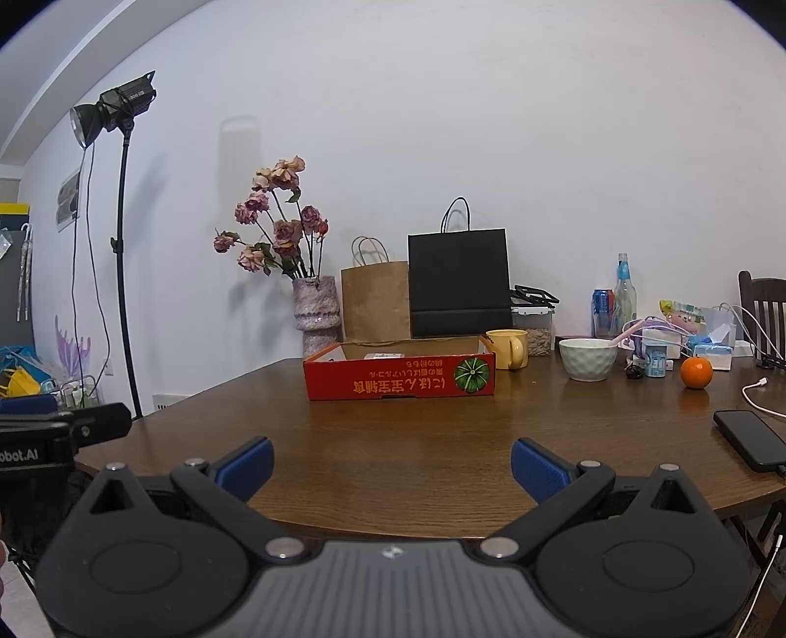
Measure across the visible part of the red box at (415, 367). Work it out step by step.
Actual size ≈ 32.3 cm
Opposite edges: (304, 372), (494, 365)
Apparent size = √((494 - 304)² + (372 - 365)²) = 190 px
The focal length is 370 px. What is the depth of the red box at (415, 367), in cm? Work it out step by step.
Depth = focal length × actual size / apparent size = 370 × 32.3 / 190 = 62.9 cm
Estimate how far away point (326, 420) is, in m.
0.534
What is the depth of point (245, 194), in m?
1.108
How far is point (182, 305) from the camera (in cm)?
125.1
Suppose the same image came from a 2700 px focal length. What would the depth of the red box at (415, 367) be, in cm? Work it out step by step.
Depth = focal length × actual size / apparent size = 2700 × 32.3 / 190 = 459.0 cm
